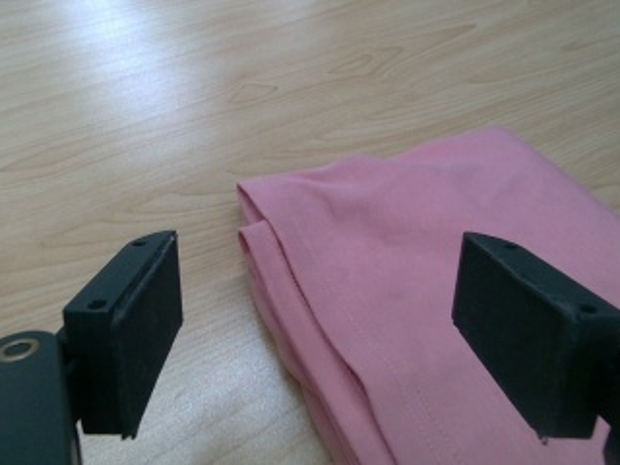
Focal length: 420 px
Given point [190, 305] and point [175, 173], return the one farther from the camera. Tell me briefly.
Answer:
Farther: point [175, 173]
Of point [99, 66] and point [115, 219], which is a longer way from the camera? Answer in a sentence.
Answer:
Point [99, 66] is further.
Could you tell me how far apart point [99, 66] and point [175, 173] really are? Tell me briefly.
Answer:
Close to 107 millimeters.
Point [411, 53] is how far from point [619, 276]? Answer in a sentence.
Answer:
That's roughly 194 millimeters.
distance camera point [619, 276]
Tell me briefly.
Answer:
About 160 millimeters.
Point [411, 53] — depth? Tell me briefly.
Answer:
290 millimeters from the camera.
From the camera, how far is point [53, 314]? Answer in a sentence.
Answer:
That's 157 millimeters.
